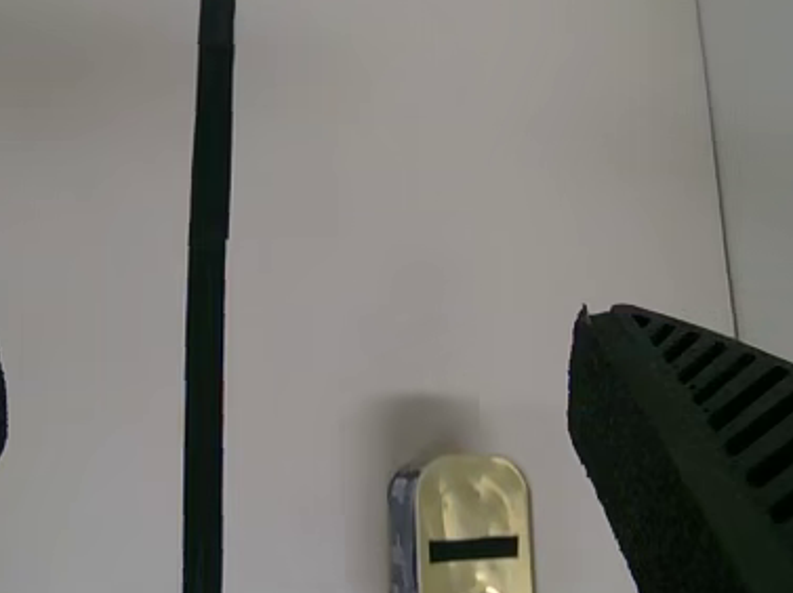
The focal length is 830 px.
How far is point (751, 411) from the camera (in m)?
0.087
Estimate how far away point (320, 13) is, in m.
0.457
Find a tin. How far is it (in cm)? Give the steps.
Position in the image: (480, 501)
Edges: (390, 574), (535, 574)
Span in pixels = 535 - 390 = 145 px
Real span: about 6.6 cm
Distance from the camera = focal length * real span / span in pixels = 830 * 6.6 / 145 = 37.8 cm
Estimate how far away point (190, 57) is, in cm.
43.0
